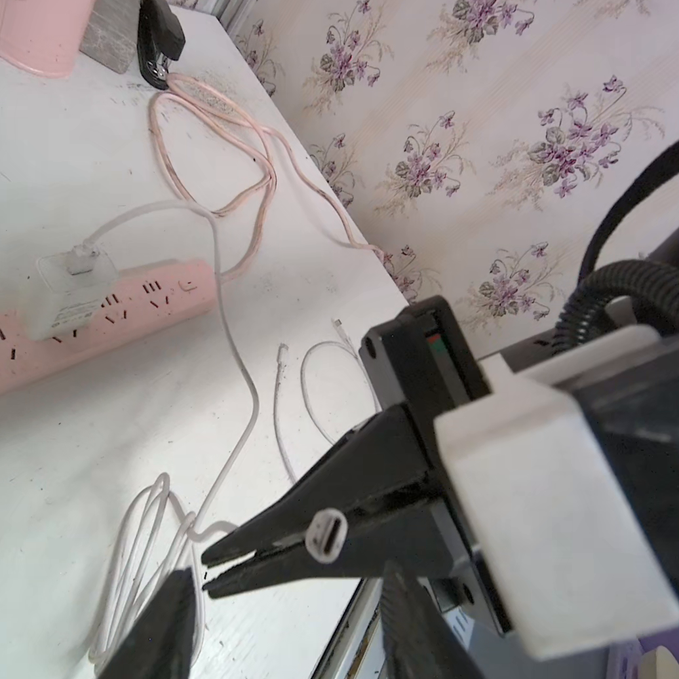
[INFO] the white plug at pixel (x=326, y=534) left or right of hand: right
[INFO] depth of the white plug at pixel (x=326, y=534): 13.5 cm
